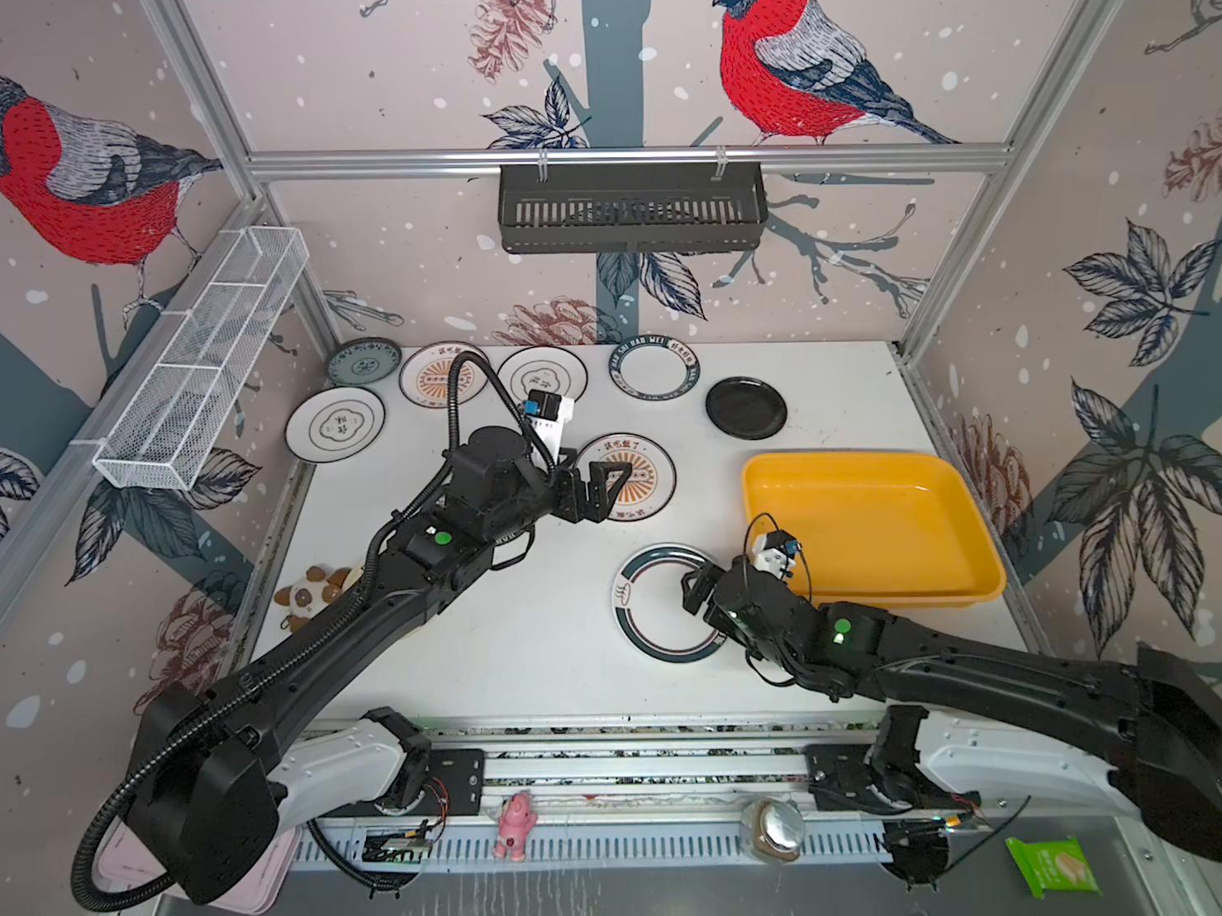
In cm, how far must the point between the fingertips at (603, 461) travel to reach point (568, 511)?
10.7
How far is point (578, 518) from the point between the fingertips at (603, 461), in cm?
11.3
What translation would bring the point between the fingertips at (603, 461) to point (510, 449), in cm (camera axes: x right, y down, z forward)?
-9.5, -2.8, -17.2
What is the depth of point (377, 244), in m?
1.078
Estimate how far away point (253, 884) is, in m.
0.657
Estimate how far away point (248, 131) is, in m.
0.920
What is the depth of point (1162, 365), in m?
0.694
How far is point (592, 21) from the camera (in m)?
0.829
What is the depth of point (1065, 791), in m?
0.509
